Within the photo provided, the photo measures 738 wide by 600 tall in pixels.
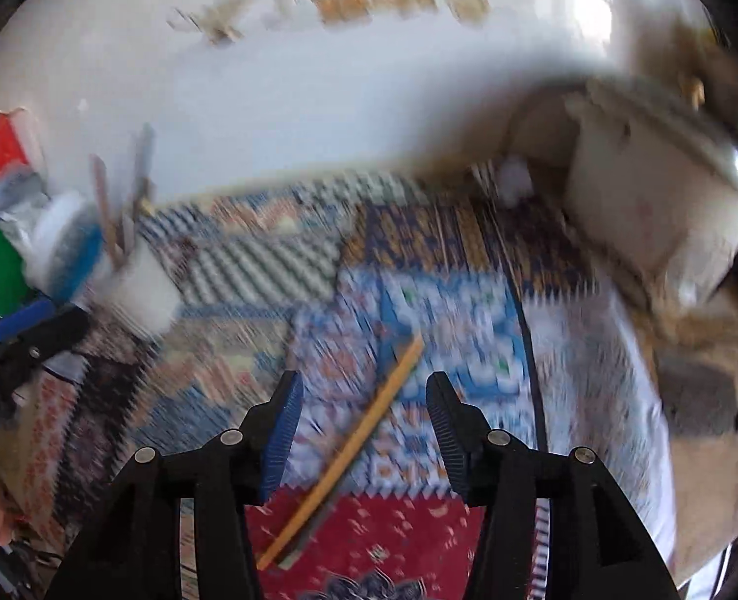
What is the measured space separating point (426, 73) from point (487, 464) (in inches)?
14.66

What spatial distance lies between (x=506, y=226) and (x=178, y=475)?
1.242 ft

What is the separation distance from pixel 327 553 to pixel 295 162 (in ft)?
1.43

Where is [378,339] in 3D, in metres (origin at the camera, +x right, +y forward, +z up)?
(0.008, 0.263, -0.035)

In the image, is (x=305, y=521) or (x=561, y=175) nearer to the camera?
(x=305, y=521)

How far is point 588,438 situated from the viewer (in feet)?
0.59

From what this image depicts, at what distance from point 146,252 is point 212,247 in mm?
117

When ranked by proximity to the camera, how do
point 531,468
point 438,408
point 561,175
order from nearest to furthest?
1. point 531,468
2. point 438,408
3. point 561,175

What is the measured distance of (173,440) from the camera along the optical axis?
0.705 ft

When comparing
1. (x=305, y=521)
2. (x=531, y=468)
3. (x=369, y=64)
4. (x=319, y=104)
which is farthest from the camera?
(x=319, y=104)

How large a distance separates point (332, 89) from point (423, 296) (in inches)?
10.42

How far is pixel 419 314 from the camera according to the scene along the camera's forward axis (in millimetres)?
273

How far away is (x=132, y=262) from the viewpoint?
232 millimetres

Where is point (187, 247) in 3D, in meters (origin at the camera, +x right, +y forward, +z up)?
(-0.262, 0.377, 0.078)

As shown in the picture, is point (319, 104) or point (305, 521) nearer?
point (305, 521)

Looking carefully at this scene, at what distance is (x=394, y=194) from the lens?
0.38m

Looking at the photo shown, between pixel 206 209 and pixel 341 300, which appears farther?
pixel 206 209

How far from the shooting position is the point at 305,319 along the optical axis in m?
0.28

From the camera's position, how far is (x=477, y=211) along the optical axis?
14.03 inches

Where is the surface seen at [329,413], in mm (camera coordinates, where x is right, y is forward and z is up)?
(-31, 227, -90)

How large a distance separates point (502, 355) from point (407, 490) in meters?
0.14

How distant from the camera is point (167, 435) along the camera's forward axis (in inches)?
8.57

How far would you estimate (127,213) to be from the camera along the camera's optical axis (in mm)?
250
